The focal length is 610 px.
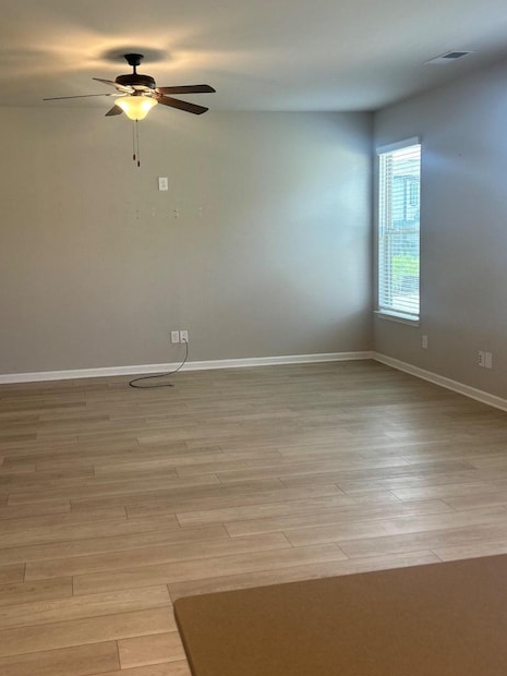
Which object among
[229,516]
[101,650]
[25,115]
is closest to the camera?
[101,650]

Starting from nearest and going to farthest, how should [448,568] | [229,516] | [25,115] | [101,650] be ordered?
[101,650], [448,568], [229,516], [25,115]

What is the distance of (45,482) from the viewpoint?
3.42 meters

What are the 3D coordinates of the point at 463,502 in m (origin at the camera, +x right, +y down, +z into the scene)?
(1.05, 0.82, 3.18)

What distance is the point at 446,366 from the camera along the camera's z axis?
17.9 ft

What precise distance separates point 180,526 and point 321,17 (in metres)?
2.82

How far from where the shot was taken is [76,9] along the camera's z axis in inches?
121

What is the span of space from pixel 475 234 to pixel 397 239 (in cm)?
127

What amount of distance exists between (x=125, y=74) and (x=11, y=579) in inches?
136

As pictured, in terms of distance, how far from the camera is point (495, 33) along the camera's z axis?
12.3 ft

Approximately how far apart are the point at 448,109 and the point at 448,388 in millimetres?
2360

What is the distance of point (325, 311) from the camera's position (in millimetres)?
6517

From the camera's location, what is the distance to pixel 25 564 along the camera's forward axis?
2592 millimetres

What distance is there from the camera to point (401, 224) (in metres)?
5.99

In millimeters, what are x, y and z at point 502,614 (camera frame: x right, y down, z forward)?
(857, 952, 2233)

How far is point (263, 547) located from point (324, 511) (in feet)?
1.54

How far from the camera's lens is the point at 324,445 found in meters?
4.02

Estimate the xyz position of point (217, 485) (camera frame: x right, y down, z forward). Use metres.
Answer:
(-0.20, 0.80, 3.39)

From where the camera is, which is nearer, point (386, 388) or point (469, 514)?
point (469, 514)

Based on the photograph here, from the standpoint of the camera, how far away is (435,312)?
18.1ft

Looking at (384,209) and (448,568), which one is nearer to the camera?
(448,568)

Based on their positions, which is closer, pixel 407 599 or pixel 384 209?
pixel 407 599

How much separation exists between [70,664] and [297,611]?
2.57ft
